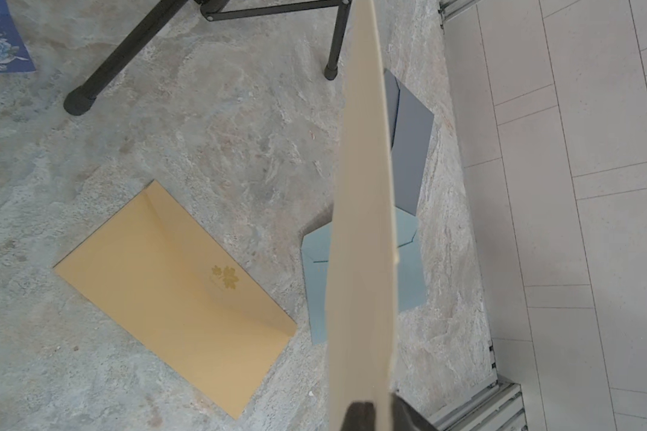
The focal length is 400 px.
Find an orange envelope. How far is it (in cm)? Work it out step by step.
Pixel: (149, 267)
Edge pixels: (103, 224), (271, 364)
Apparent span = √((271 - 103)² + (364 - 224)²) = 219 px
Real span ≈ 21.6 cm
Distance = focal length × real span / apparent span = 400 × 21.6 / 219 = 39.5 cm
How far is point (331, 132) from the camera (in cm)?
56.1
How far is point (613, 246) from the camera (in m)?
0.661
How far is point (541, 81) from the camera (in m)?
0.728
